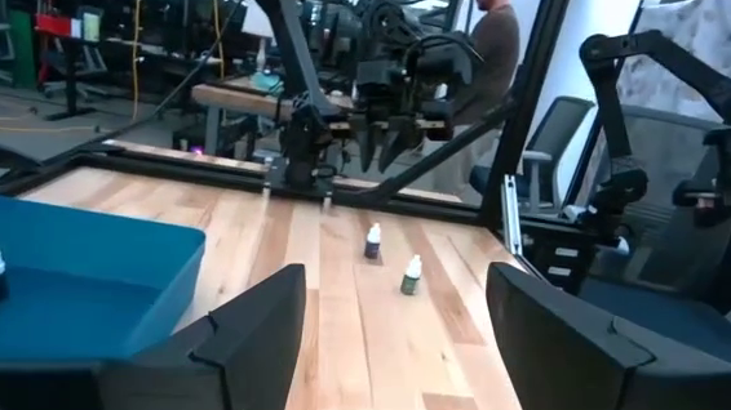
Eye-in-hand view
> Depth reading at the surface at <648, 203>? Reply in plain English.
Measured from the camera, the surface at <648, 203> is 4.6 ft away.
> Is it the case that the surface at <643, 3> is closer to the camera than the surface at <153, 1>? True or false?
true
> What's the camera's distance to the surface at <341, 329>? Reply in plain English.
Relative to the camera, the surface at <341, 329> sits at a depth of 1.4 ft.
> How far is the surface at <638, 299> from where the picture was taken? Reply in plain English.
The surface at <638, 299> sits 4.3 ft from the camera.
